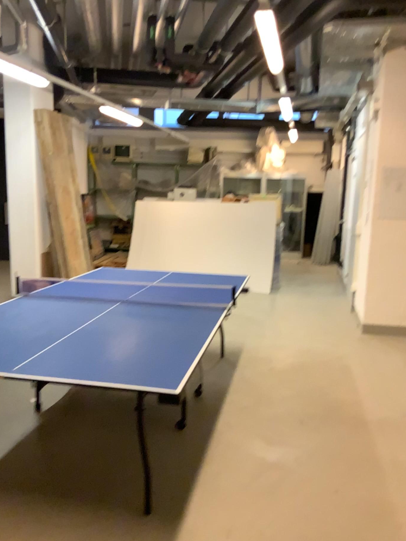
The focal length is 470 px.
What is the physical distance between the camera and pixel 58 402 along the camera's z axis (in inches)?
134

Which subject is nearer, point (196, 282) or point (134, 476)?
point (134, 476)

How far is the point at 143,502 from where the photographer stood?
234cm

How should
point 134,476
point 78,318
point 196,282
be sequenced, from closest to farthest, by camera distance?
point 134,476 → point 78,318 → point 196,282

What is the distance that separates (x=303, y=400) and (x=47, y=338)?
201 cm

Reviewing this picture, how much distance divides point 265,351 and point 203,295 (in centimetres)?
174

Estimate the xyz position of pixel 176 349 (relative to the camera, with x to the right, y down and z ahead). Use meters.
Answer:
(-0.13, 0.39, 2.36)

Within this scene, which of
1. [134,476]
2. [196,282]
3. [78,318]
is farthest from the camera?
[196,282]

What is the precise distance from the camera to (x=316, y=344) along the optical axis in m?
4.89

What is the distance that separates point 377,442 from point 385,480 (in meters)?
0.42

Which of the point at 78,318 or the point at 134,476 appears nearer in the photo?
the point at 134,476

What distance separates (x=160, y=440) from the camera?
294 cm

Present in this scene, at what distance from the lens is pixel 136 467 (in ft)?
8.67

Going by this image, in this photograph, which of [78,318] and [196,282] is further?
[196,282]

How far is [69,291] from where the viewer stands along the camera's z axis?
3.28m

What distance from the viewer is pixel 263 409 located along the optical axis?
340 cm

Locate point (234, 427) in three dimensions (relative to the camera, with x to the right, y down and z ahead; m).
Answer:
(0.21, 1.04, 3.13)

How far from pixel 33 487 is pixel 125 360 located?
36.1 inches

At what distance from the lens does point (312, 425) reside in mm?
3190

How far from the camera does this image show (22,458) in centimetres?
271

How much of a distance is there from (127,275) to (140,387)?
6.35ft

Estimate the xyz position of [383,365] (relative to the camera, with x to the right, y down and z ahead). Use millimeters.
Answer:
(1693, 887, 4438)

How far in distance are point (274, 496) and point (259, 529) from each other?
0.27m
